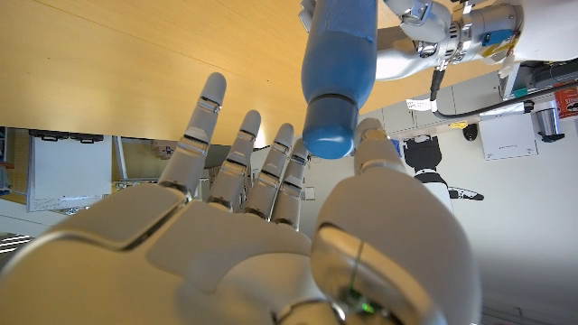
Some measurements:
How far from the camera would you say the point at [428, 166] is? 3.18 metres.
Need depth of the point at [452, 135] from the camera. 2.91 metres.
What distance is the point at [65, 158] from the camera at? 3.72 metres.
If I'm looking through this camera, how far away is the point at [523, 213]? 2.57 metres.
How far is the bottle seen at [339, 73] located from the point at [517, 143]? 3.58 metres.
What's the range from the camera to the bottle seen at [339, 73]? 0.14 metres.
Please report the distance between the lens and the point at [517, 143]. 2.42 metres.
